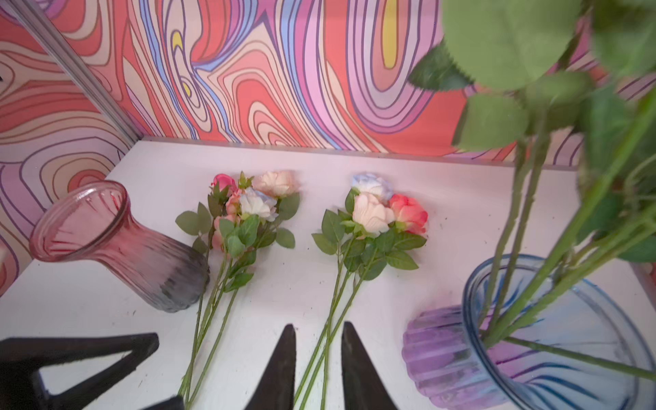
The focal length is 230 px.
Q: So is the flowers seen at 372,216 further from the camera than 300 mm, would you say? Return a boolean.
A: true
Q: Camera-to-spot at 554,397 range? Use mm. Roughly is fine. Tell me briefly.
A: 151 mm or so.
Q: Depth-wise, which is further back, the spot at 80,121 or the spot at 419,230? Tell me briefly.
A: I'd go with the spot at 80,121.
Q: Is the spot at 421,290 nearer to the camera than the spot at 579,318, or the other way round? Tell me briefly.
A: The spot at 579,318 is in front.
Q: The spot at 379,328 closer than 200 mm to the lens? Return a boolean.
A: false
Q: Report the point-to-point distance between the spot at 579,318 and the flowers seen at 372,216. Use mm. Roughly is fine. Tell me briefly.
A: They're about 259 mm apart.
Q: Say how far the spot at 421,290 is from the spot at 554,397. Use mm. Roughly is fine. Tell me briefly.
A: ~224 mm
